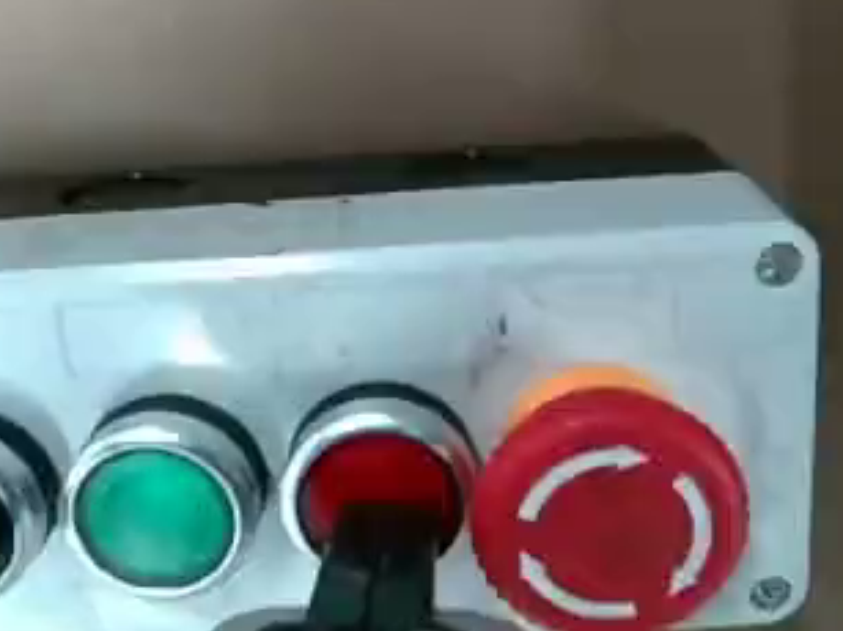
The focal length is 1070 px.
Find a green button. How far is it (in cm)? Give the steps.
Position in the image: (152, 511)
Endpoints: (75, 519), (234, 519)
Size in the image = 234 − 75 = 159 px
True size ≈ 2.4 cm
Distance from the camera = focal length × true size / size in the image = 1070 × 2.4 / 159 = 16.2 cm
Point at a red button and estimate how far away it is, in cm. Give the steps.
Position in the image: (610, 506)
Endpoints: (518, 425), (699, 605)
Size in the image = √((699 − 518)² + (605 − 425)²) = 255 px
True size ≈ 3.7 cm
Distance from the camera = focal length × true size / size in the image = 1070 × 3.7 / 255 = 15.5 cm
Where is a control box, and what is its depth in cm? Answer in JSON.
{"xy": [53, 415], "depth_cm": 16.5}
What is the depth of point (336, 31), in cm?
21.4
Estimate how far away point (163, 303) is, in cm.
16.1
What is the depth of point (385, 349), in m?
0.162
